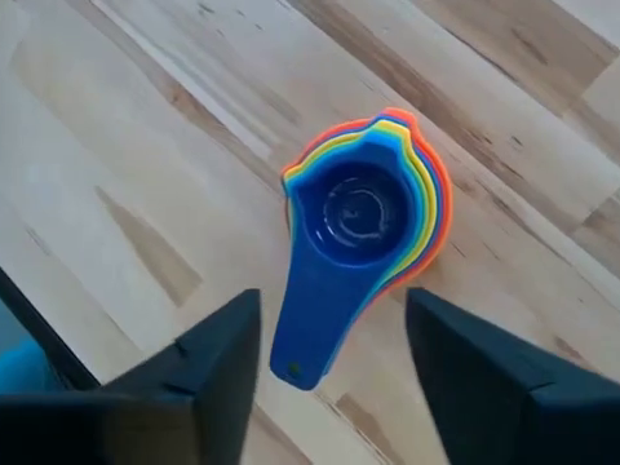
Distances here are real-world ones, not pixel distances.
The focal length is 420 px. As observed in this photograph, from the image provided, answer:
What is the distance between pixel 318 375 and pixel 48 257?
0.26m

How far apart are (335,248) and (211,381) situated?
0.482ft

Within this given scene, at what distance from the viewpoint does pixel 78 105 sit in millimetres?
325

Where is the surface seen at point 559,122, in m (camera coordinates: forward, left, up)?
(0.238, -0.140, 0.062)

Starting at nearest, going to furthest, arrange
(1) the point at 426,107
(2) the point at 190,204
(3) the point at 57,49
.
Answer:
(1) the point at 426,107
(2) the point at 190,204
(3) the point at 57,49

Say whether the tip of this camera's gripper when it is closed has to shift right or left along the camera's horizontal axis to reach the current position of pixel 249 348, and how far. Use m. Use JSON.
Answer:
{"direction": "left", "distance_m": 0.021}

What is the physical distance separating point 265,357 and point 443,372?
8.96 inches

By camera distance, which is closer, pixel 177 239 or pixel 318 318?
pixel 318 318

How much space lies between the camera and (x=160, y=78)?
0.995 feet

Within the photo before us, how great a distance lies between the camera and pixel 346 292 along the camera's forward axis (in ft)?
0.67

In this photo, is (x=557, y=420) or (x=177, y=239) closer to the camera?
(x=557, y=420)

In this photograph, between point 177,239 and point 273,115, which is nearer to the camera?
point 273,115

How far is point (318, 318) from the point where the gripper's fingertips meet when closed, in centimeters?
10.5

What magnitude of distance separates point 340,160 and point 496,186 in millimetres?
106

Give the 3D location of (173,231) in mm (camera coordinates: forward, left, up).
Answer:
(310, 101, 0)

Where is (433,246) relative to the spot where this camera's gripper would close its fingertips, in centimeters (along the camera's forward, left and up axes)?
(9.5, -5.1, 1.2)

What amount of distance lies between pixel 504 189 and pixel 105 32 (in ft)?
0.99

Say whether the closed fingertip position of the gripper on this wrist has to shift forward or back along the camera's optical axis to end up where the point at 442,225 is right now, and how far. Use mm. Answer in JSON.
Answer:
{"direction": "forward", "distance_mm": 95}

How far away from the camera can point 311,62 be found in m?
0.27

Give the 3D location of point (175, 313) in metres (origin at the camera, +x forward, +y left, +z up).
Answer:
(0.315, 0.102, -0.061)

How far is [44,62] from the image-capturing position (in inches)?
13.02

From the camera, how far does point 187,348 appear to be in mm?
71

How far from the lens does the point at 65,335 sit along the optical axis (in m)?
0.34

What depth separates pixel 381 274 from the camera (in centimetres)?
19.8

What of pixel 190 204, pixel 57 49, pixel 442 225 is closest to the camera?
pixel 442 225

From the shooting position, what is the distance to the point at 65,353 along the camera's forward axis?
0.35 metres

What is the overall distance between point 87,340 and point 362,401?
0.23 meters
